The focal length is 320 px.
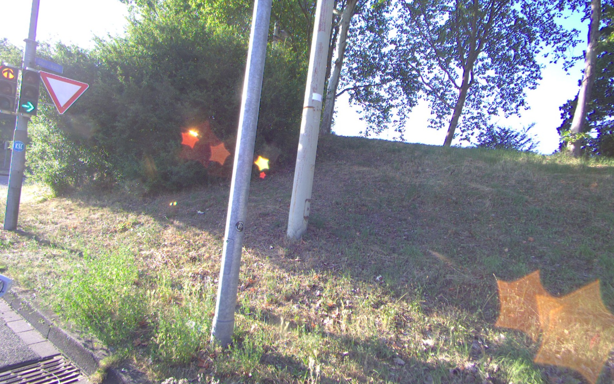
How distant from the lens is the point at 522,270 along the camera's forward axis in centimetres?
433

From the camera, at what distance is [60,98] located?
257 inches

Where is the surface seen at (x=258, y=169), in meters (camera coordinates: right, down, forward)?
(-1.53, -0.91, 9.63)

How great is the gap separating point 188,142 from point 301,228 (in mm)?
5512

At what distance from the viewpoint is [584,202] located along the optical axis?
22.6 ft

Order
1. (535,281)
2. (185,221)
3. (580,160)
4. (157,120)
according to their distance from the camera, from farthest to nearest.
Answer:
(580,160) → (157,120) → (185,221) → (535,281)

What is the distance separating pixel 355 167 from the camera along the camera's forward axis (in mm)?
9978

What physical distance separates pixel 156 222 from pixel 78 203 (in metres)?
3.59

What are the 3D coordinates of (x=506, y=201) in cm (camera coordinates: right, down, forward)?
(449, 1, 716)

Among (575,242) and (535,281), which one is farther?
(575,242)

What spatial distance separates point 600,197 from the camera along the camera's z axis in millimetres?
7054

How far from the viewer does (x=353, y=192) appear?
7953 mm

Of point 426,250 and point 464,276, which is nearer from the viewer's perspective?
point 464,276

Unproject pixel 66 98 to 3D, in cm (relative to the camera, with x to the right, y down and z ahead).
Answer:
(-505, -205, 658)

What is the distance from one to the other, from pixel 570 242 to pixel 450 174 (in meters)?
4.05

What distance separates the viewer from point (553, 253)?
486cm

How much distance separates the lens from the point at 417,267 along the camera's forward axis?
15.1ft

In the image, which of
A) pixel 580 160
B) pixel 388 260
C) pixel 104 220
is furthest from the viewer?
pixel 580 160

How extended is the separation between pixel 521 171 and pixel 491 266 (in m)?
5.56

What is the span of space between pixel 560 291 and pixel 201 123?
882 cm

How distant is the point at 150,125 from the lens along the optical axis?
28.5 feet

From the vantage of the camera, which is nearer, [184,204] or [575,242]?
[575,242]

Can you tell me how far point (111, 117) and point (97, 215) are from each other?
306 cm
